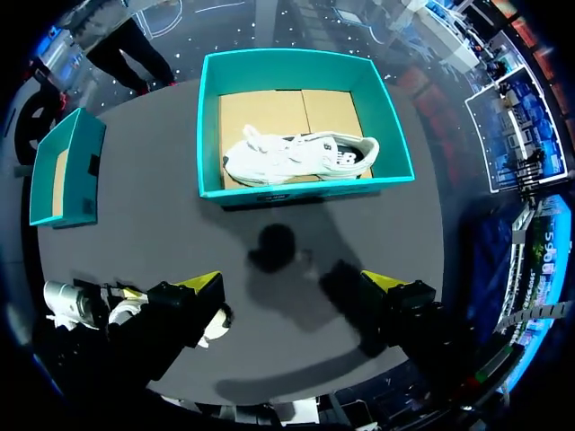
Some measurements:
Pixel (434, 118) is at a depth of 55.9 cm.
Between pixel (391, 191) and pixel (206, 86), the one closer to the camera is pixel (206, 86).
Of pixel (216, 329) and pixel (276, 78), the one farther from the camera is pixel (276, 78).
Seen from the camera, pixel (210, 70) lies at a depth of 28.9 cm.
As far as I can tell, pixel (329, 136) is 32.4 cm from the camera.
